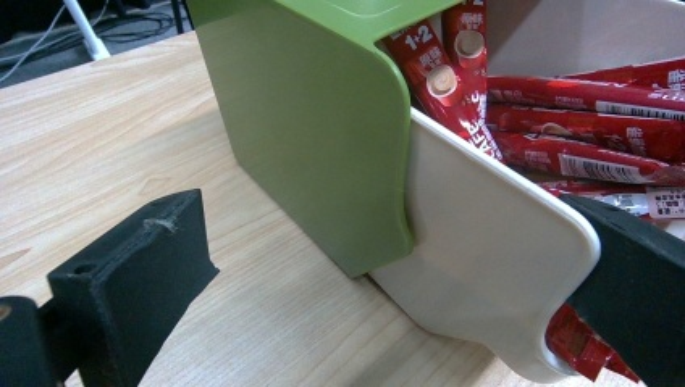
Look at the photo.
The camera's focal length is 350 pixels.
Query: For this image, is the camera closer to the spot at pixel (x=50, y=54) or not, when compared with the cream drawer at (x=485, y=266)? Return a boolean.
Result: False
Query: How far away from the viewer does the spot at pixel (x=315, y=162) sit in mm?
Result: 145mm
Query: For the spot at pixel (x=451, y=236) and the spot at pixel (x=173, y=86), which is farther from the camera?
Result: The spot at pixel (x=173, y=86)
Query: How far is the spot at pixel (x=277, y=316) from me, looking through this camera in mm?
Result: 175mm
